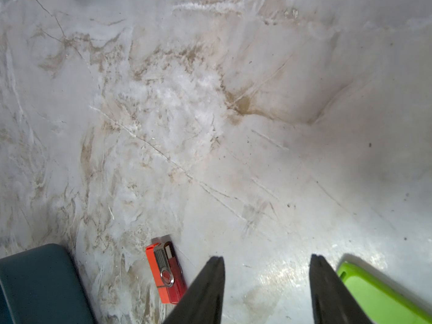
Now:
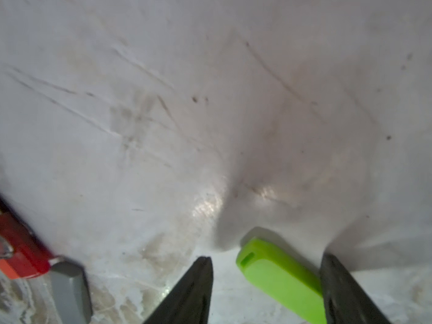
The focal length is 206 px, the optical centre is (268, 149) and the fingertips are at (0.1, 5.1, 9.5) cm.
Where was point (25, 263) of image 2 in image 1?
[175, 293]
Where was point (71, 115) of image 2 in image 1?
[224, 207]
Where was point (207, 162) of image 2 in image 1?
[292, 241]
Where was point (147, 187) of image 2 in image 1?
[255, 252]
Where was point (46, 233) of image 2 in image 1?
[189, 274]
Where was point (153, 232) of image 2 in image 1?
[253, 284]
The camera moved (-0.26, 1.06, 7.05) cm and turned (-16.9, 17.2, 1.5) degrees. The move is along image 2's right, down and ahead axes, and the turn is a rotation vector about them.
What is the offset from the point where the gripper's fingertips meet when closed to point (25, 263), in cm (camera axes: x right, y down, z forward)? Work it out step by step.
In image 1: (175, 293)
Lens distortion: small
With the camera's turn undone = (175, 293) rotated by (16.9, -17.2, -1.5) degrees = (114, 236)
Shift in x = 114 - 25 = 89 px
Pixels from centre = 114 - 268 = -154 px
Depth = (focal length * move right - pixels from centre * move ahead) / shift = (206 * (-0.26) - (-154) * 7.05) / 89 = (-53.56 - (-1085.7)) / 89 = 1032.14 / 89 = 11.6 cm
Right of the camera ~ -13.7 cm
Down from the camera ~ 6.0 cm
Offset = (right, down, depth) - fingertips = (-13.7, 6.0, 11.6) - (0.1, 5.1, 9.5) = (-13.8, 0.9, 2.1) cm
If I closed now, would that point be between the fingertips? no
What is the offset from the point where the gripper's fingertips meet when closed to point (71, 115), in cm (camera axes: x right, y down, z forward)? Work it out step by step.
In image 1: (224, 207)
Lens distortion: small
With the camera's turn undone = (224, 207) rotated by (16.9, -17.2, -1.5) degrees = (157, 149)
Shift in x = 157 - 71 = 86 px
Pixels from centre = 157 - 268 = -111 px
Depth = (focal length * move right - pixels from centre * move ahead) / shift = (206 * (-0.26) - (-111) * 7.05) / 86 = (-53.56 - (-782.55)) / 86 = 728.99 / 86 = 8.5 cm
Right of the camera = (x - centre x) * depth / focal length = (71 - 268) * 8.5 / 206 = -8.1 cm
Down from the camera = (y - centre y) * depth / focal length = (115 - 149) * 8.5 / 206 = -1.4 cm
Offset = (right, down, depth) - fingertips = (-8.1, -1.4, 8.5) - (0.1, 5.1, 9.5) = (-8.2, -6.5, -1.0) cm
If I closed now, would that point be between the fingertips? no
